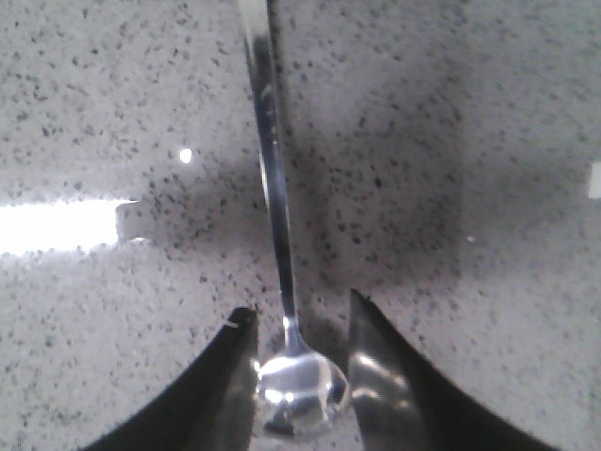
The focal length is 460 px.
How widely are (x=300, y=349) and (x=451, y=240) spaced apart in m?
0.07

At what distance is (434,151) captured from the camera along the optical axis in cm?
15.4

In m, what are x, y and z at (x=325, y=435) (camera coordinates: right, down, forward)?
(0.009, 0.079, 0.178)

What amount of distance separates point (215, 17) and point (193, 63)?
0.01 meters

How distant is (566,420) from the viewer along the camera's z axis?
190 millimetres

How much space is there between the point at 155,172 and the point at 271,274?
0.05m

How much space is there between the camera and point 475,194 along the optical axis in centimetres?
16.0

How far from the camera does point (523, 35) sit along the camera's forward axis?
147 mm

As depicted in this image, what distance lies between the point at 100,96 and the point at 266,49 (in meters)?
0.05

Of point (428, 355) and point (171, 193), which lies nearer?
point (171, 193)

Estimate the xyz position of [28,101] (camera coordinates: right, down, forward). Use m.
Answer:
(-0.079, -0.036, 0.136)

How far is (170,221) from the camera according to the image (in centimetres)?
15.0

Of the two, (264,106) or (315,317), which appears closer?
(264,106)

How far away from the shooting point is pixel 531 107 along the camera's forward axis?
15.4 cm

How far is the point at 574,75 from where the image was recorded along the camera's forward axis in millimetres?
153

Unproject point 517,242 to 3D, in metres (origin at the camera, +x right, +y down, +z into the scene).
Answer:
(0.077, 0.006, 0.167)

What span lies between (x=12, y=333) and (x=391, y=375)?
0.430 ft

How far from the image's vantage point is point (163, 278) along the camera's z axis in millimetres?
155

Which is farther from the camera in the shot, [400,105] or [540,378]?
[540,378]

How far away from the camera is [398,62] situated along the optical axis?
0.476 ft

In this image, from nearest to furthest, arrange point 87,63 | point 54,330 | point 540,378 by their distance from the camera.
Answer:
point 87,63 → point 54,330 → point 540,378

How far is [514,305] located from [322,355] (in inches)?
2.87

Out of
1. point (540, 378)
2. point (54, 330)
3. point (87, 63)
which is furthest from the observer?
point (540, 378)
